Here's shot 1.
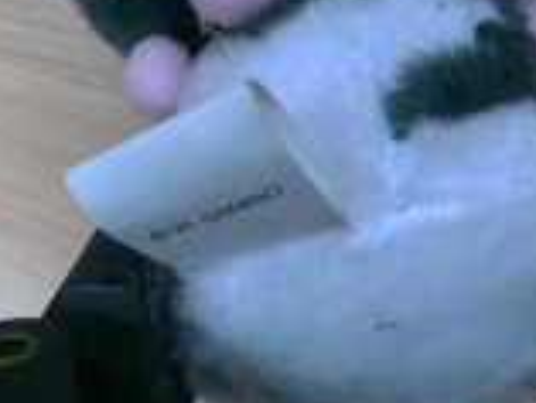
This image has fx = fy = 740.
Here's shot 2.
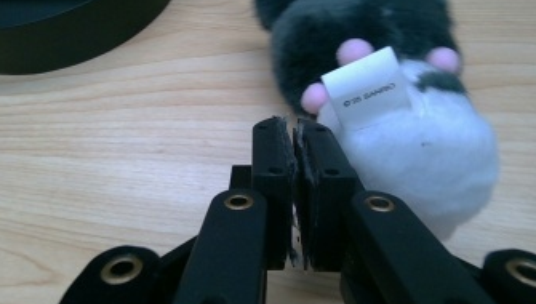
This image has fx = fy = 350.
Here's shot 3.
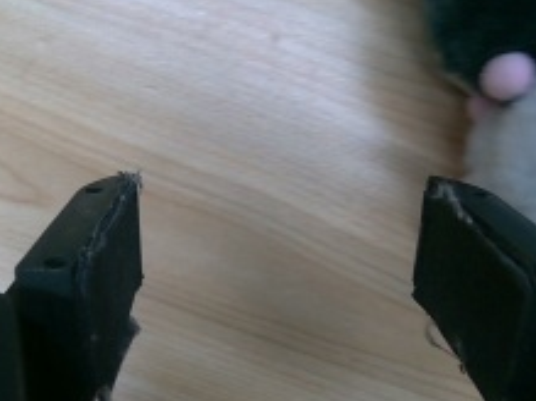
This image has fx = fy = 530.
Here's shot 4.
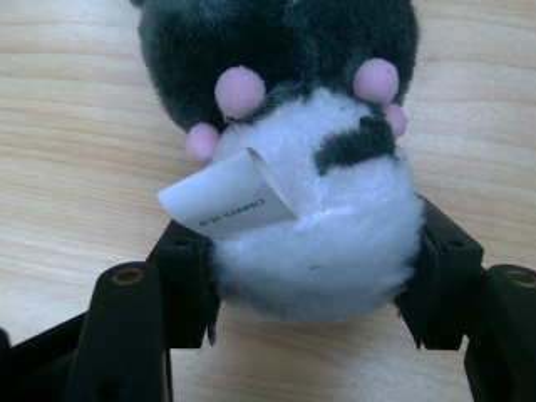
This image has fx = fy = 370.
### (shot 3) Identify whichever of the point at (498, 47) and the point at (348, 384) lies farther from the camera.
My answer is the point at (348, 384).

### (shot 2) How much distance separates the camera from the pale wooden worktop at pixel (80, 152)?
The depth is 0.152 m.

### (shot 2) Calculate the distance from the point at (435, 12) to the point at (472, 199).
Somewhere around 0.057 m.

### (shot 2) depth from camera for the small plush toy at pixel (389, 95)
It's about 0.079 m away.

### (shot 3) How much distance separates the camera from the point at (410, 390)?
Approximately 0.140 m.

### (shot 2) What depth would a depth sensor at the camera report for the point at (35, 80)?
Its depth is about 0.178 m.

